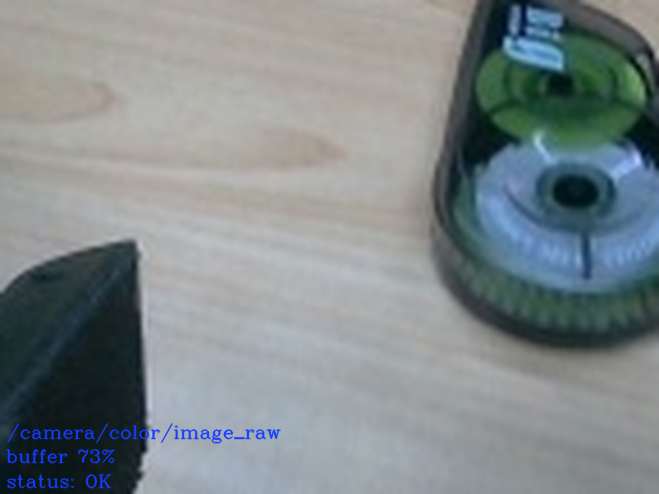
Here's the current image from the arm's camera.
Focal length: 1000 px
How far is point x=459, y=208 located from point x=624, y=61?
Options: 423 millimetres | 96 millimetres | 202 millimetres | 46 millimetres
46 millimetres
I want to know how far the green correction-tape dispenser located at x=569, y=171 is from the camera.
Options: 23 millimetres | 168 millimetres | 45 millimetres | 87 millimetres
168 millimetres
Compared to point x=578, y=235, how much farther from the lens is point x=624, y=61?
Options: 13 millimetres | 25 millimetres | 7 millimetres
25 millimetres
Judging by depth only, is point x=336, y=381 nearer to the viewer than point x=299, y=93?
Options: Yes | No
Yes
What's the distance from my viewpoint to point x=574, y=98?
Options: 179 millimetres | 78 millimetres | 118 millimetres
179 millimetres
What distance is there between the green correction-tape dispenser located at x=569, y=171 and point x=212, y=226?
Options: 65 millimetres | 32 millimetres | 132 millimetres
65 millimetres
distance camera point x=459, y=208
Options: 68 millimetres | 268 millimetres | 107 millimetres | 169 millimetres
169 millimetres
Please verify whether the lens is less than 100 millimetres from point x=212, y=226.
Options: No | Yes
No
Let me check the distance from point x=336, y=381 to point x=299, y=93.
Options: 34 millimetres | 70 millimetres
70 millimetres
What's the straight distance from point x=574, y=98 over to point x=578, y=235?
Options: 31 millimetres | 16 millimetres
31 millimetres
